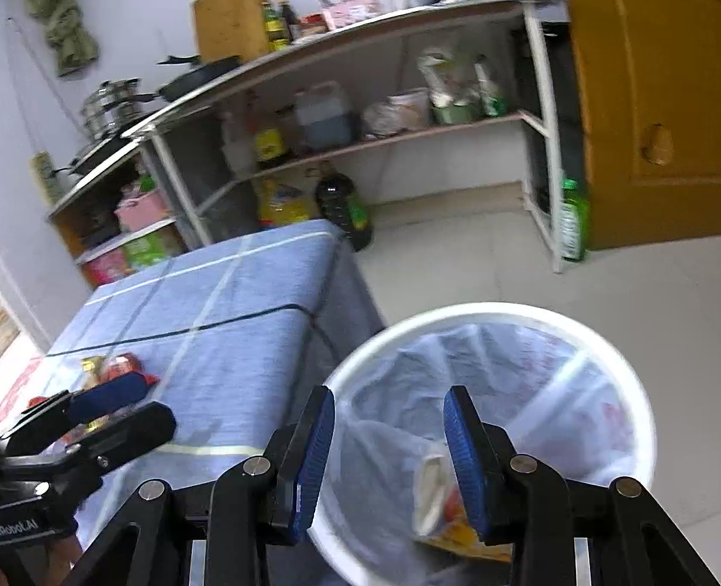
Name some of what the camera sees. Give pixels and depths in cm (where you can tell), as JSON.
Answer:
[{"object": "green bottle", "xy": [573, 219], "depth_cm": 81.4}, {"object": "bin", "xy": [640, 412], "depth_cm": 16.7}, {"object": "cup", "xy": [428, 485], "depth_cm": 28.3}, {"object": "wrapper", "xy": [465, 538], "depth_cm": 27.0}, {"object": "metal shelf rack", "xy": [386, 144]}]

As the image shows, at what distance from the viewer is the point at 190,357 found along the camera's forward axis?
34.0 centimetres

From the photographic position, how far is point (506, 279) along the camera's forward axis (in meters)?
0.941

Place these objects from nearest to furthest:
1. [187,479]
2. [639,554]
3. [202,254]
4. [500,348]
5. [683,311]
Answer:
[639,554], [187,479], [500,348], [202,254], [683,311]

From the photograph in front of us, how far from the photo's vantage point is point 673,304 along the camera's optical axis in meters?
0.655

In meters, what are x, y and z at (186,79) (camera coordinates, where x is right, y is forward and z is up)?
(-0.522, 0.834, 0.629)

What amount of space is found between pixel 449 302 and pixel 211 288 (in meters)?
0.657

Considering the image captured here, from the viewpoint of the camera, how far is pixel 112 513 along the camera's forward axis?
7.87 inches

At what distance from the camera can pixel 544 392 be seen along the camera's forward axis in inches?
10.33

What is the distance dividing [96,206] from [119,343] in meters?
1.069

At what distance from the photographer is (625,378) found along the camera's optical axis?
19.1 centimetres

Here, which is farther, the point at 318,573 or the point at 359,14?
the point at 359,14

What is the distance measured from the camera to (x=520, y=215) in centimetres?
117.1

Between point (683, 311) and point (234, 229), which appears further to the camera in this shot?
point (234, 229)

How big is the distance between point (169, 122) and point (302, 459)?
1135 mm

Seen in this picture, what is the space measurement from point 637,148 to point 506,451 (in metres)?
1.018

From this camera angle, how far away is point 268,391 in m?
0.269

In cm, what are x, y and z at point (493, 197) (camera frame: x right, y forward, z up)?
(48.2, 123.2, 35.4)
